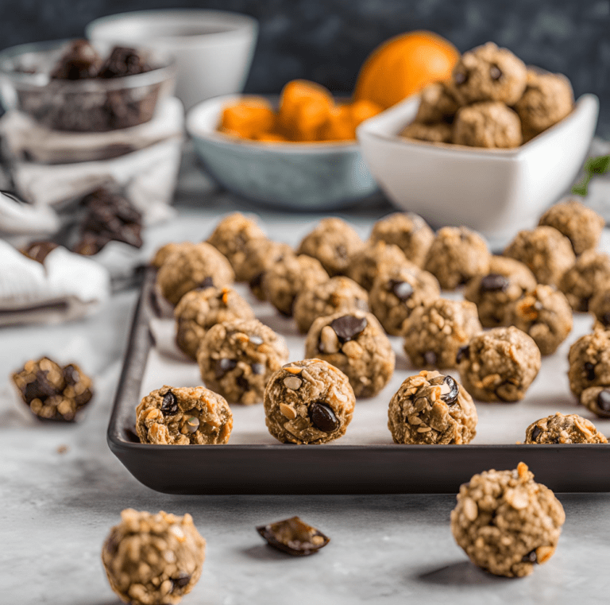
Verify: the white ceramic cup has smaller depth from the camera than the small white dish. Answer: No
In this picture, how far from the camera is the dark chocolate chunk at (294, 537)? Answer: 49.7 cm
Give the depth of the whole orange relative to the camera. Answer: 82.0 cm
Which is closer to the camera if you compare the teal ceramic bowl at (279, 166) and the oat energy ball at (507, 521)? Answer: The oat energy ball
